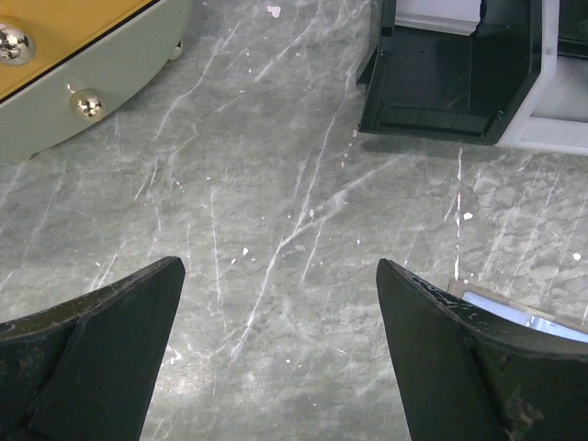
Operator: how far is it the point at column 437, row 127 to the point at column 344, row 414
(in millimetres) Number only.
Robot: 259
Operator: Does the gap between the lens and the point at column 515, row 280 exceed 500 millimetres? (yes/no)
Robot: No
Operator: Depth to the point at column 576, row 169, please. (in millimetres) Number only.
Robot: 340
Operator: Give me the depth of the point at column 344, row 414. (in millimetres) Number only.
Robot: 313
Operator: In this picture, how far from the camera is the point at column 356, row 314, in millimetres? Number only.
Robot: 318
